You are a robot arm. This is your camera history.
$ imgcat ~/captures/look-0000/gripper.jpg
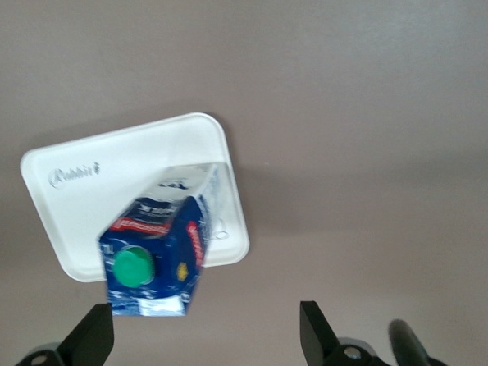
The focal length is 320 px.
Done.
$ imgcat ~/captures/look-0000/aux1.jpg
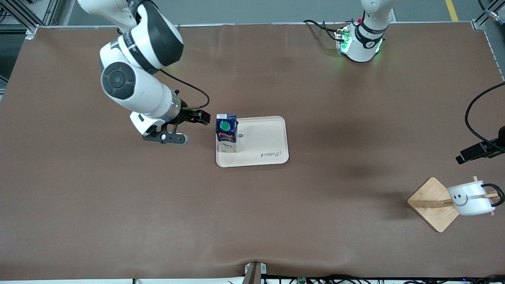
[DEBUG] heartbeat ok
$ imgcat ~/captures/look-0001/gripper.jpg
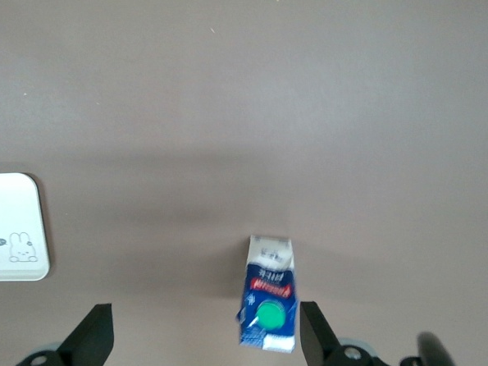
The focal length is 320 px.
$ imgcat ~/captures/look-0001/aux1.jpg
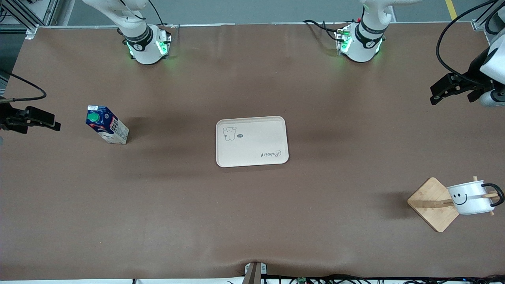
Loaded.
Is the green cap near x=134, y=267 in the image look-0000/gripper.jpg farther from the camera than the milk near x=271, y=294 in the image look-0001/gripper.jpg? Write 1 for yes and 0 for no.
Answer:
0
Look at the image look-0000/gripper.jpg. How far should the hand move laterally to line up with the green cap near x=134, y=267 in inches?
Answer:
2.4 left
